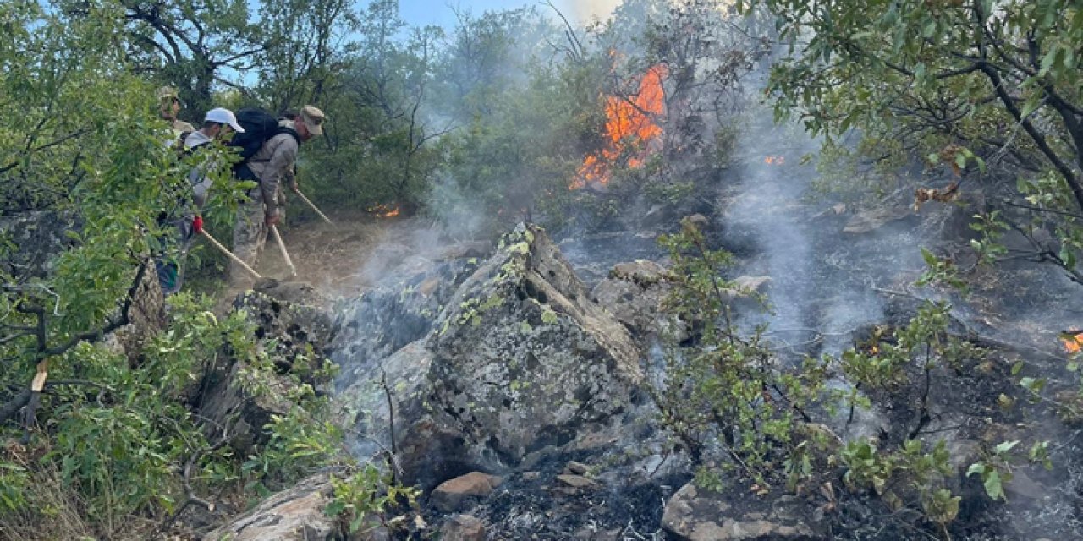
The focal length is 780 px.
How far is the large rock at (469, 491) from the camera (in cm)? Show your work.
Edge pixels: (429, 504), (500, 476)
Actual size ≈ 39.5 cm
Apparent size = sqrt((500 - 429)^2 + (504 - 476)^2) = 76 px
Depth = focal length * actual size / apparent size = 780 * 39.5 / 76 = 405.4 cm
